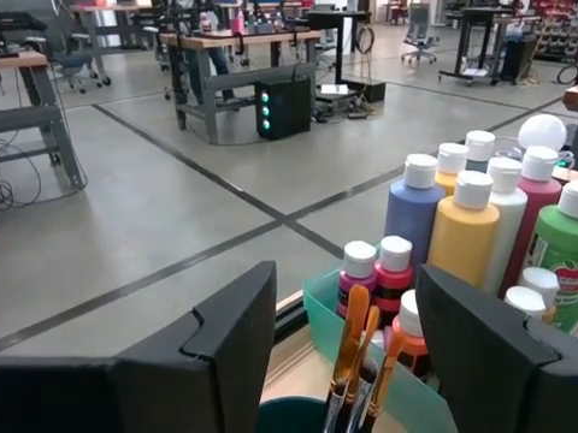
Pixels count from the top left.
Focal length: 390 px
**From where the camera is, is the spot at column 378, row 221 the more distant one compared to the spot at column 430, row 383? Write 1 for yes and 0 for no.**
1

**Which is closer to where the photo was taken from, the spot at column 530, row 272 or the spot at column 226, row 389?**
spot at column 226, row 389

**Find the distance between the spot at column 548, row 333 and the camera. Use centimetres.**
6.4

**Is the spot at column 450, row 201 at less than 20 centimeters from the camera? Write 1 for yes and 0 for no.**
0

